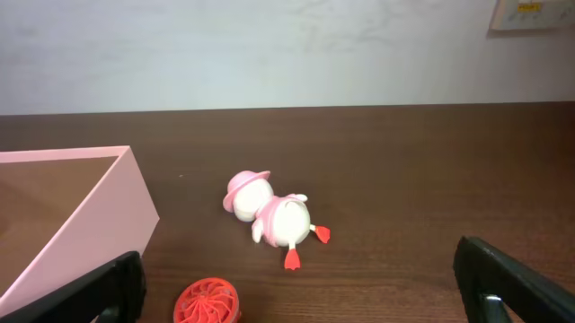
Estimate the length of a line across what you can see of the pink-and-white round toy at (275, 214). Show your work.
Actual size ≈ 10.3 cm
Edge pixels: (238, 173), (300, 241)
Size in the image = √((300 - 238)² + (241 - 173)²) = 92 px
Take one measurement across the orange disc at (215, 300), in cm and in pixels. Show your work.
Actual size ≈ 5.1 cm
Edge pixels: (177, 300), (238, 300)
Size in the image = 238 - 177 = 61 px
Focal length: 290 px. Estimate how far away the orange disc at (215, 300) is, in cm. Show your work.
Distance = focal length · actual size / size in the image = 290 · 5.1 / 61 = 24.2 cm
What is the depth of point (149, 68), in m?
0.591
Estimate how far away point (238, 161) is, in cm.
45.9
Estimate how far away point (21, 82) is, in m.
0.622
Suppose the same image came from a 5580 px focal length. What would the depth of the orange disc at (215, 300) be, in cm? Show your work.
Distance = focal length · actual size / size in the image = 5580 · 5.1 / 61 = 466.5 cm
